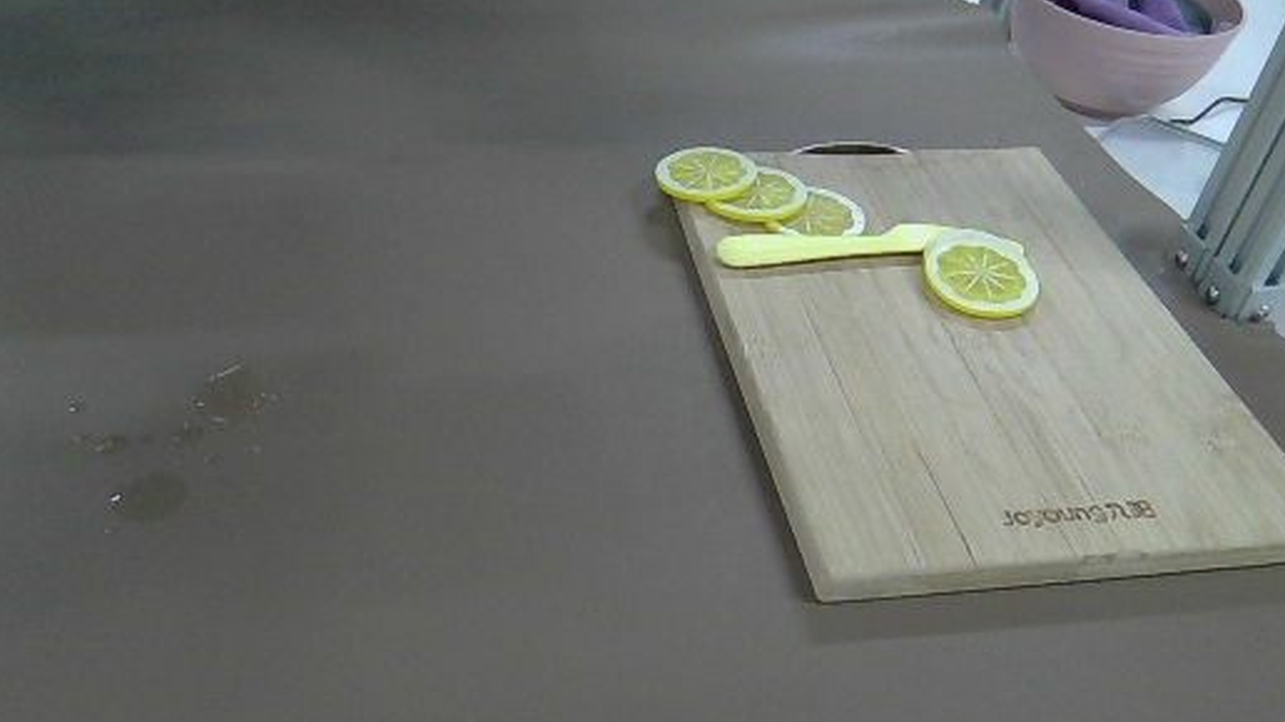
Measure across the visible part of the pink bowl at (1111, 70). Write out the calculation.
Actual size ~ 17.3 cm
Opposite edges: (1011, 4), (1214, 63)
Size in the image = sqrt((1214 - 1011)**2 + (63 - 4)**2) = 211 px
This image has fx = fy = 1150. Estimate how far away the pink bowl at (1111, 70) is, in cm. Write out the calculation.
Depth = focal length * actual size / size in the image = 1150 * 17.3 / 211 = 94.3 cm
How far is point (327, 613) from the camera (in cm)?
44.4
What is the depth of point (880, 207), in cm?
65.3
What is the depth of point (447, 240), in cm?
62.8
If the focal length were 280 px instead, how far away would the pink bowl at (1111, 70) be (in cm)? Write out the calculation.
Depth = focal length * actual size / size in the image = 280 * 17.3 / 211 = 23.0 cm
